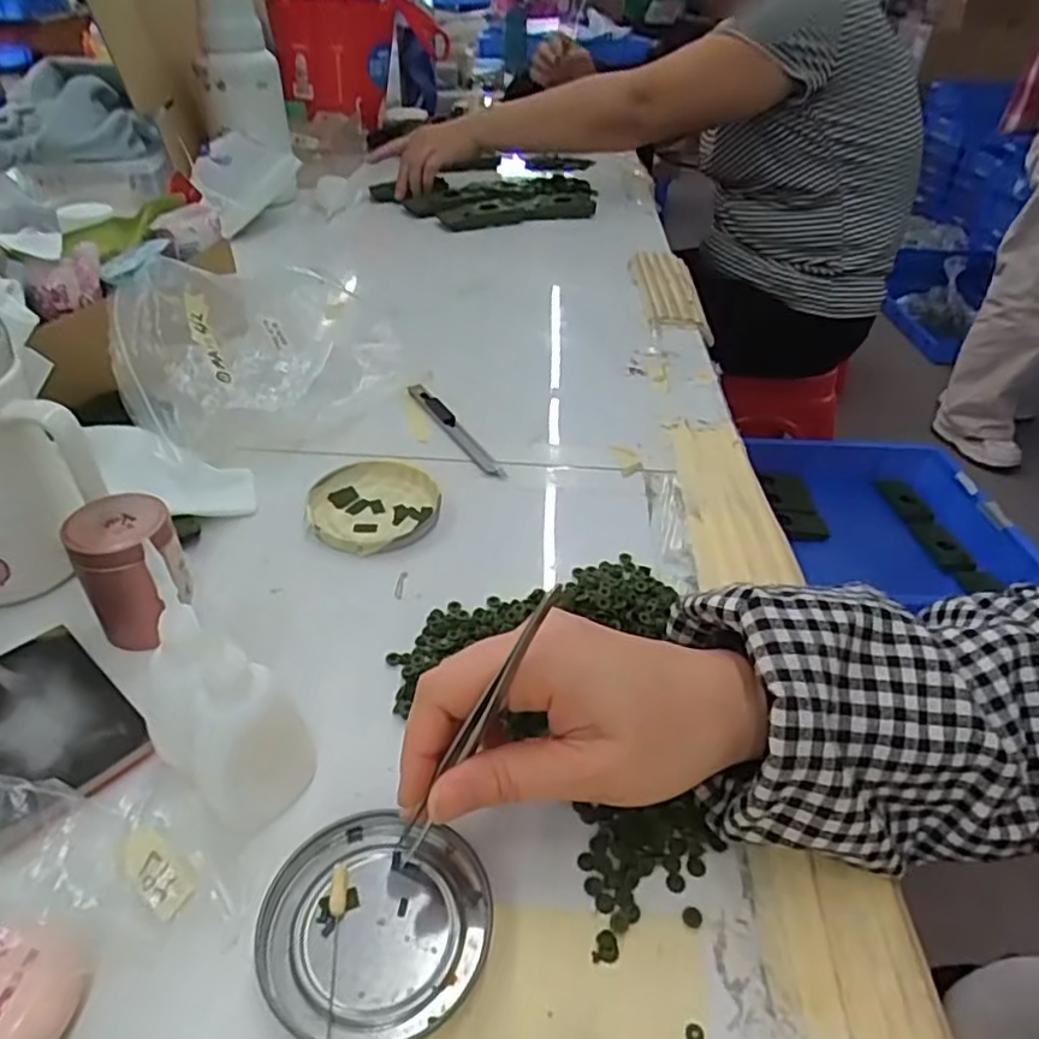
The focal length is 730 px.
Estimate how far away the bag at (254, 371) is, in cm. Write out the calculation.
Edges: (111, 358), (399, 358)
Physical size across the view ≈ 20.3 cm
Apparent size = 399 - 111 = 288 px
Depth = focal length * physical size / apparent size = 730 * 20.3 / 288 = 51.5 cm
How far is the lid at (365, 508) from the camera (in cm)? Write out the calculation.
Edges: (305, 508), (440, 507)
Physical size across the view ≈ 8.3 cm
Apparent size = sqrt((440 - 305)^2 + (508 - 507)^2) = 135 px
Depth = focal length * physical size / apparent size = 730 * 8.3 / 135 = 44.9 cm
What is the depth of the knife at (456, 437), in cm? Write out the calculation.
Edges: (412, 385), (501, 478)
Physical size across the view ≈ 9.2 cm
Apparent size = sqrt((501 - 412)^2 + (478 - 385)^2) = 129 px
Depth = focal length * physical size / apparent size = 730 * 9.2 / 129 = 52.1 cm
